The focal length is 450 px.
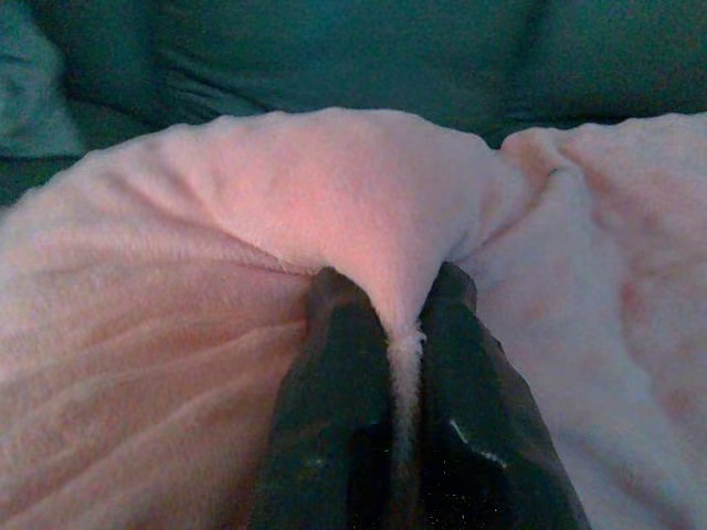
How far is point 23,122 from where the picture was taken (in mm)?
465

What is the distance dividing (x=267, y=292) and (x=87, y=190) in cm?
6.0

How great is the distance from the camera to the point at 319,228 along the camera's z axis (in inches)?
3.50

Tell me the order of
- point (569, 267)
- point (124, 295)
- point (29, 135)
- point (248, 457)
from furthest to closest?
point (29, 135) > point (569, 267) > point (124, 295) > point (248, 457)

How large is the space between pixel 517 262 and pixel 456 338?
52mm

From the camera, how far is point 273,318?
9.4 cm

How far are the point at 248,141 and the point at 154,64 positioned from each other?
0.555 meters

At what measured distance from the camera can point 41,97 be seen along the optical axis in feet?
1.596

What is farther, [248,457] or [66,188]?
[66,188]

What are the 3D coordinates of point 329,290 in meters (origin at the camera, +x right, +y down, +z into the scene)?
(-0.005, 0.005, 0.079)

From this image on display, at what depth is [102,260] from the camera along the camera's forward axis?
0.101m

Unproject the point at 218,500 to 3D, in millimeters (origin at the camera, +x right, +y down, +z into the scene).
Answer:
(-21, 35, 66)

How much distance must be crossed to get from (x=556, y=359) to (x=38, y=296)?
110mm

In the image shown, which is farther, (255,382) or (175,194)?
(175,194)

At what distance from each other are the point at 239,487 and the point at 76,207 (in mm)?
83

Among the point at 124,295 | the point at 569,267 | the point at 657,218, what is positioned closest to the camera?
the point at 124,295

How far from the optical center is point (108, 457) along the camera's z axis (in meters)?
0.069

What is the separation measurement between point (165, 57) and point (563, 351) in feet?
2.009

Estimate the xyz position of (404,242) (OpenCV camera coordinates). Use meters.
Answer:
(0.008, -0.004, 0.078)

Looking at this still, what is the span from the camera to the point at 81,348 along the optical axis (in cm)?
8.4

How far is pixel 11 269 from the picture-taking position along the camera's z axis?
0.098 metres

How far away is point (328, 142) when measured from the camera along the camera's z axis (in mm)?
101

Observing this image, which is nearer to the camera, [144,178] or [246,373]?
[246,373]
